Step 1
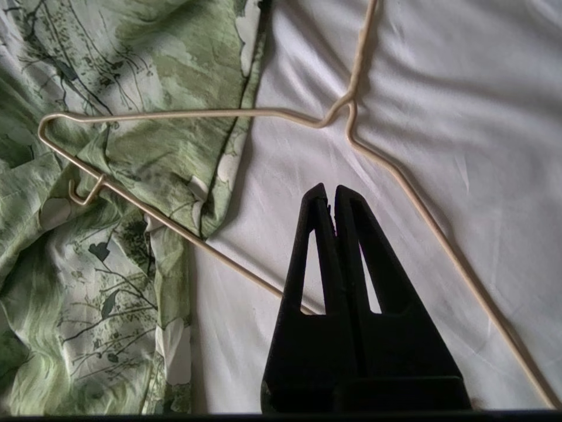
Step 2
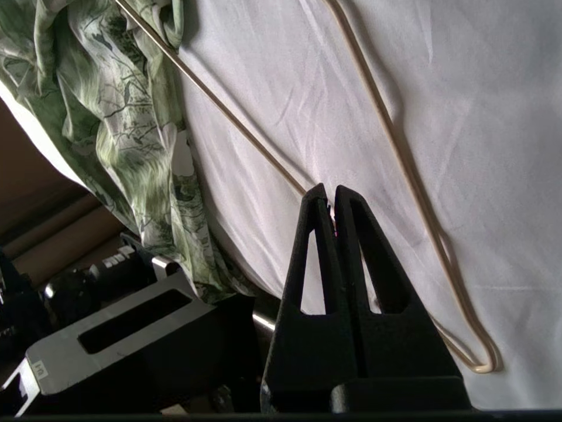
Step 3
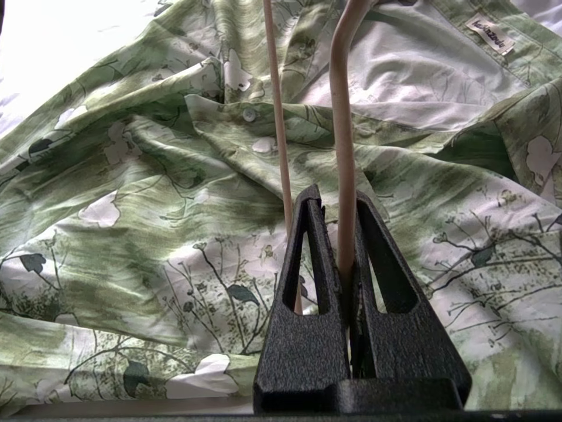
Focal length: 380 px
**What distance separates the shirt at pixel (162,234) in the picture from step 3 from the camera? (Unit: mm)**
304

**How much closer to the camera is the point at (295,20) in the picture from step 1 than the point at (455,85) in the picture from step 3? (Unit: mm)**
110

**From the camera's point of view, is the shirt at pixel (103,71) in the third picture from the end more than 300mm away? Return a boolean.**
false

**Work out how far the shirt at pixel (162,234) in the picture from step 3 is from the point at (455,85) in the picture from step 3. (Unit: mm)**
277

